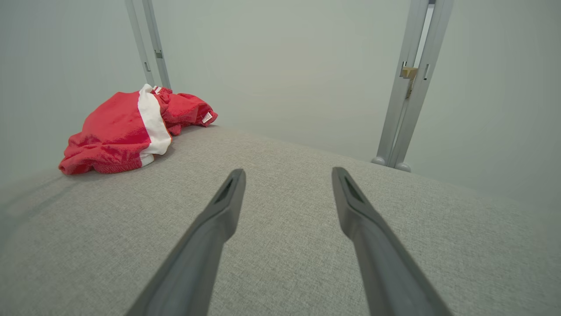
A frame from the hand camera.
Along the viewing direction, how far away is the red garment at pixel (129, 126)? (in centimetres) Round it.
35
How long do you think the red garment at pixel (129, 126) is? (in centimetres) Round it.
28
